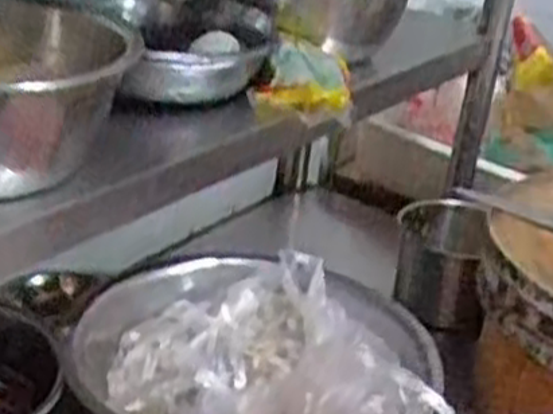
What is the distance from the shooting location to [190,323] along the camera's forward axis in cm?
103.3

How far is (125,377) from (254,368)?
0.131m

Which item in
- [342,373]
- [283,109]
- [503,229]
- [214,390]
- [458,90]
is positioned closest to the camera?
[342,373]

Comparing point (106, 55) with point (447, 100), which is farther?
point (447, 100)

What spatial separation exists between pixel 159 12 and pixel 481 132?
0.826m

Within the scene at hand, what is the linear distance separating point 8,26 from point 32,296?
40.0 cm

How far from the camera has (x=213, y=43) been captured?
0.988 meters

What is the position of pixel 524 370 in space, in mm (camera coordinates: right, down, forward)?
(233, 154, 954)

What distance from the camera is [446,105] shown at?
1.679 meters

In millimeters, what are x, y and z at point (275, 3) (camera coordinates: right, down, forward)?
(-1, -212, 1057)

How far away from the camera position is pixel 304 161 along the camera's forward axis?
167.1 centimetres

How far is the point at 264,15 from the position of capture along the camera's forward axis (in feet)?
3.506

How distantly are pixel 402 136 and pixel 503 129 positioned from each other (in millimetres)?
176

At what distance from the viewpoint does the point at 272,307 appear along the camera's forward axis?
1.068m

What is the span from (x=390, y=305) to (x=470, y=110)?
25.76 inches

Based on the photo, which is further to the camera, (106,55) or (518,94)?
(518,94)

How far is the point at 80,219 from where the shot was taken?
788 millimetres

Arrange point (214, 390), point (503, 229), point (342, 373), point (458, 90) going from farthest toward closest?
1. point (458, 90)
2. point (503, 229)
3. point (214, 390)
4. point (342, 373)

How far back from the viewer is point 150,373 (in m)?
0.996

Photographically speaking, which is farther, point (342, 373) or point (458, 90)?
point (458, 90)

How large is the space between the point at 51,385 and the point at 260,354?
208 millimetres

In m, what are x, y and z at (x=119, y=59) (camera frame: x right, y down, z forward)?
(-0.123, -0.115, 0.793)

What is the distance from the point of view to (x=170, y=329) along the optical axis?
104.1 centimetres
